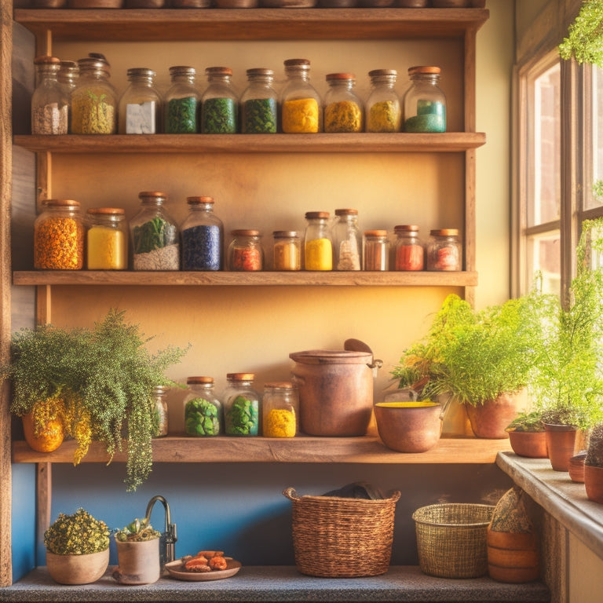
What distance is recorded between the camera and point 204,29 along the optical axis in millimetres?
2758

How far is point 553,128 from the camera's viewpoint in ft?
8.61

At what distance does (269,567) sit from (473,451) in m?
0.84

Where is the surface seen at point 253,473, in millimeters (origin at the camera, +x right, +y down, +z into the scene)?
(-181, 642, 2826)

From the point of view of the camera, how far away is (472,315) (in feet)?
8.63

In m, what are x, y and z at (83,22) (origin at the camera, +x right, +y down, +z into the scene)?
(-0.77, -0.99, 2.67)

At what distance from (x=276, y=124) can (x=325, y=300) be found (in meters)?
0.67

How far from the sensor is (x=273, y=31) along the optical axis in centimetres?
277

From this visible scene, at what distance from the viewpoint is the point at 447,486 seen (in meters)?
2.81

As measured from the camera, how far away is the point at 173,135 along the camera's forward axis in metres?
2.59

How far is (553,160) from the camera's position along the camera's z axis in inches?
103

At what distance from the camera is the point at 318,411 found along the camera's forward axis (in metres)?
2.59

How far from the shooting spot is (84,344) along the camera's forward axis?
2.49m

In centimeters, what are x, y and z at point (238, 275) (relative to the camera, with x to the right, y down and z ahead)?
(-21, -9, 257)

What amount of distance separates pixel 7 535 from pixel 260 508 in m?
0.88

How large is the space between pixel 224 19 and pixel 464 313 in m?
1.32

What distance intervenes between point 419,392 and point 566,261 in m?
0.65

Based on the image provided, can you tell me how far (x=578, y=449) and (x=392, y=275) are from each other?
2.67ft
